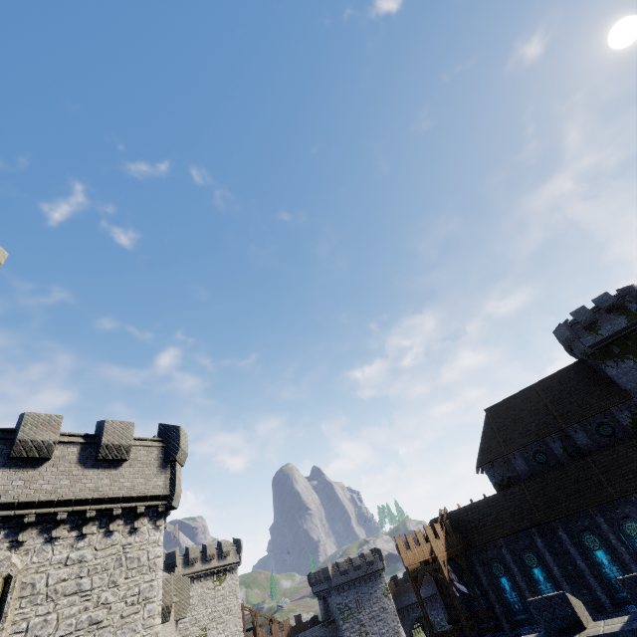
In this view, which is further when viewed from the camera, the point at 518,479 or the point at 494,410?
the point at 494,410

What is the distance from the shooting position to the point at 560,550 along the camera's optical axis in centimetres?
2612

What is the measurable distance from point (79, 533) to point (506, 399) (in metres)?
40.0

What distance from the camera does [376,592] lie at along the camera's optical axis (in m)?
53.1

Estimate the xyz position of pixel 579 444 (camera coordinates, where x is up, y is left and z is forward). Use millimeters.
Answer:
(-11662, -24199, 29500)

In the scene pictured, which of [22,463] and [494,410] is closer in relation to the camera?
[22,463]

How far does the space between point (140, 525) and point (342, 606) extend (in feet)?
173

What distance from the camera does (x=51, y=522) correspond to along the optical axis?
12.5 meters

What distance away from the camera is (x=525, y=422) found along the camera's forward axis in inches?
1325

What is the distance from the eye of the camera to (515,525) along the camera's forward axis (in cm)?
2842

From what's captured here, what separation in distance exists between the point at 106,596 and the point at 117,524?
8.10ft

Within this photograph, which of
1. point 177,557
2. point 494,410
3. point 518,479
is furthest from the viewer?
point 177,557

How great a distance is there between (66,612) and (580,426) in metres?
38.5

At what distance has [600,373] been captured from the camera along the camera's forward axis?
1225 inches

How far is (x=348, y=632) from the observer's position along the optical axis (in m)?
48.8

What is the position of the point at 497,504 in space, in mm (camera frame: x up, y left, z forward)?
(-17940, -17266, 30781)

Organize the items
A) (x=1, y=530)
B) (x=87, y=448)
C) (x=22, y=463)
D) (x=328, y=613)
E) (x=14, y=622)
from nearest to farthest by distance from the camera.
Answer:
(x=14, y=622) → (x=1, y=530) → (x=22, y=463) → (x=87, y=448) → (x=328, y=613)

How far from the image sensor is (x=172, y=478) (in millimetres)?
16281

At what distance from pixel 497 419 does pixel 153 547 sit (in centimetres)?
3557

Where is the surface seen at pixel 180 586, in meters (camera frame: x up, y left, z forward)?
(-16.17, 8.31, 19.20)

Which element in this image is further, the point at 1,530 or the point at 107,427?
the point at 107,427

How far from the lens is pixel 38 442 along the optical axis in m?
13.1

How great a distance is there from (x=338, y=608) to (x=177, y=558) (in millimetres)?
27408
